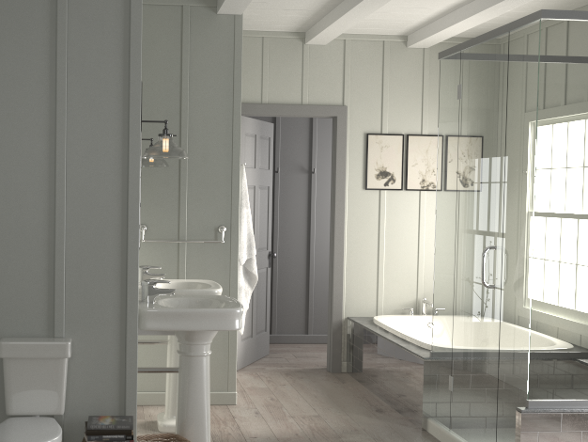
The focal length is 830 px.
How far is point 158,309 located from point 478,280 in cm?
181

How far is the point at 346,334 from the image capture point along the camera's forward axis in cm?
699

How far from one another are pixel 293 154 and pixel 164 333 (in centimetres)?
415

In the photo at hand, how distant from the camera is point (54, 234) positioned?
376 cm

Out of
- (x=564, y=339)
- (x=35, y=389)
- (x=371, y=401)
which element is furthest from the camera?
(x=371, y=401)

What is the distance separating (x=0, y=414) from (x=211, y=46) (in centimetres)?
295

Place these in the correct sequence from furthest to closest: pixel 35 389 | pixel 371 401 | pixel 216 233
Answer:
pixel 371 401 → pixel 216 233 → pixel 35 389

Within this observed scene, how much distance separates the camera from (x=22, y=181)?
372 cm

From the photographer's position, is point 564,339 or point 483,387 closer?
point 564,339

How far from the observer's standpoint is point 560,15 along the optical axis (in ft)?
13.6

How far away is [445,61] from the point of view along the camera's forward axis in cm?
522

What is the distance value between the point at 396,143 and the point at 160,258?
2405mm

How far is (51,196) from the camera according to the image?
148 inches

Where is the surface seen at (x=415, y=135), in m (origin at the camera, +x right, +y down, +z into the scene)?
(0.99, -0.70, 7.04)

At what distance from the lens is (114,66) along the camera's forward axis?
3.79 m

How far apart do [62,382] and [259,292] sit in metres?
3.73

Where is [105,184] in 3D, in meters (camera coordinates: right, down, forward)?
(-0.88, -0.17, 3.80)

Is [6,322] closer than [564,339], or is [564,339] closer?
[6,322]

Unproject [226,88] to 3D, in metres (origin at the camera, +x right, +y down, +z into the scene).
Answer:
(-0.46, -0.90, 5.68)

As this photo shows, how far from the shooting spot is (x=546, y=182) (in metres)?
4.17

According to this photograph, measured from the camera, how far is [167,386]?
200 inches

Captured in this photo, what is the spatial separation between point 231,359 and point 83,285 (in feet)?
6.99
